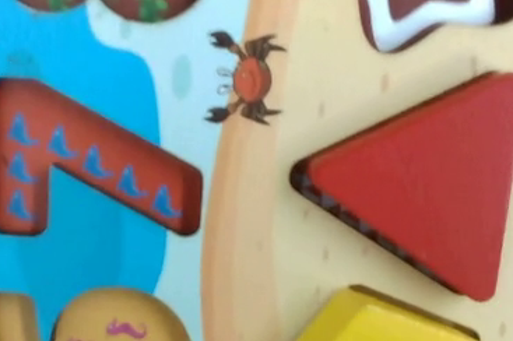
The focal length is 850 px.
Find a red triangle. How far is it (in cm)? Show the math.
Position in the image: (427, 176)
Edges: (309, 158), (511, 189)
Size in pixels = √((511 - 309)² + (189 - 158)²) = 204 px
Real size ≈ 3.1 cm
Distance from the camera = focal length · real size / size in pixels = 850 · 3.1 / 204 = 12.9 cm
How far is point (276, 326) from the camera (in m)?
0.15
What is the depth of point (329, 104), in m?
0.14
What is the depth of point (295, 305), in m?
0.15
